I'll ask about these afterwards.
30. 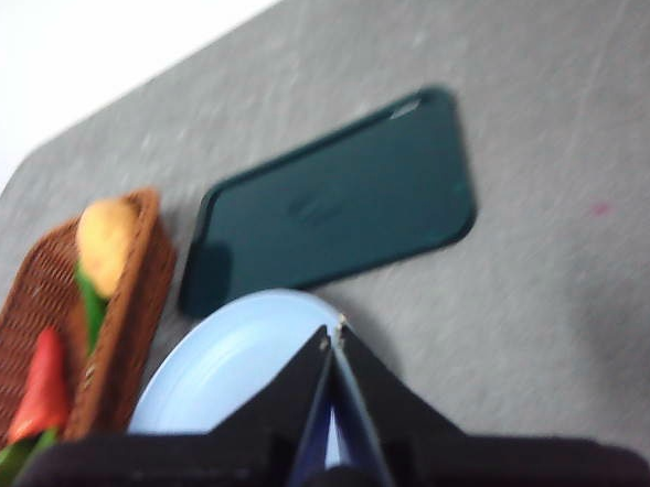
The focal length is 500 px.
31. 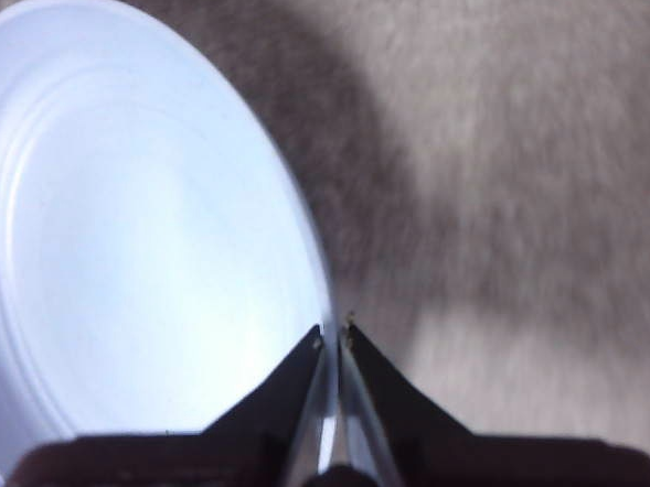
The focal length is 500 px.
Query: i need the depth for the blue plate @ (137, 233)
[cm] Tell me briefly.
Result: Roughly 17.5 centimetres from the viewpoint.
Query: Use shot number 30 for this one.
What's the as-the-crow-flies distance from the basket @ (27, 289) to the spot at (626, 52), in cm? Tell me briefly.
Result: Roughly 56.6 centimetres in a straight line.
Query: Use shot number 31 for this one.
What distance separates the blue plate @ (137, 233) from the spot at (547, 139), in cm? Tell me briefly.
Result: Best guess: 13.3 centimetres.
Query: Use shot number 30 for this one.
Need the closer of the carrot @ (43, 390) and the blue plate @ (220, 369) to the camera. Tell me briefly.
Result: The blue plate, I think.
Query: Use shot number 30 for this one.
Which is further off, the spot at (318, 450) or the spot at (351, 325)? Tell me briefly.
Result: That would be the spot at (351, 325).
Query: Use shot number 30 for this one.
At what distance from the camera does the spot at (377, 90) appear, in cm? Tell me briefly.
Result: Maybe 46.4 centimetres.
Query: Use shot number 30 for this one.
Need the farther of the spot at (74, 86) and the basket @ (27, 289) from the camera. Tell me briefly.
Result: The spot at (74, 86) is the more distant one.
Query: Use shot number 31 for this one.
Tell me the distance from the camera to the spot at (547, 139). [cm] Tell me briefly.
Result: Maybe 12.0 centimetres.
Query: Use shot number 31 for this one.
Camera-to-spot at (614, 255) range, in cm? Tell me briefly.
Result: Close to 11.7 centimetres.
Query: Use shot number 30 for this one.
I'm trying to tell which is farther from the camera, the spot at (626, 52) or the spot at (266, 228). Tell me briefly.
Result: I think the spot at (266, 228).
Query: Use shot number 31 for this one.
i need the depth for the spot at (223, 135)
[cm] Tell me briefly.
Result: 14.9 centimetres or so.
